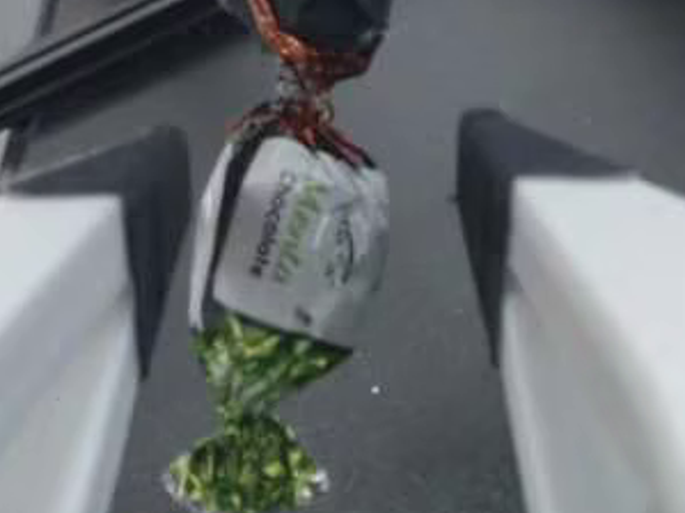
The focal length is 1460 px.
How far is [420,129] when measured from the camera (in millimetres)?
545

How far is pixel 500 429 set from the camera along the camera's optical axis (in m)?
0.430

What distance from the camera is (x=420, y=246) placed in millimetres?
501

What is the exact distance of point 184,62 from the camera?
66.6 cm

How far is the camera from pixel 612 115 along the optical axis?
496 millimetres

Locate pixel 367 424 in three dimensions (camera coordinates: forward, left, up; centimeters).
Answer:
(45.7, -0.8, -5.2)

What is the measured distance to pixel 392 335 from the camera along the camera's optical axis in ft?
1.568

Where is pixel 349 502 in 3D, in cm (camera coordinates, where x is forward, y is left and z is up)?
(44.0, -0.2, -7.3)

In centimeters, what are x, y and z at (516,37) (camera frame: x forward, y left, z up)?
(55.2, -6.6, 8.3)

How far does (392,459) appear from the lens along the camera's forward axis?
17.41 inches

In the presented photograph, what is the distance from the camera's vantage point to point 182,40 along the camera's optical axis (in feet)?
2.238

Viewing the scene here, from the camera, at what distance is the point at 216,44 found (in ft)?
2.173
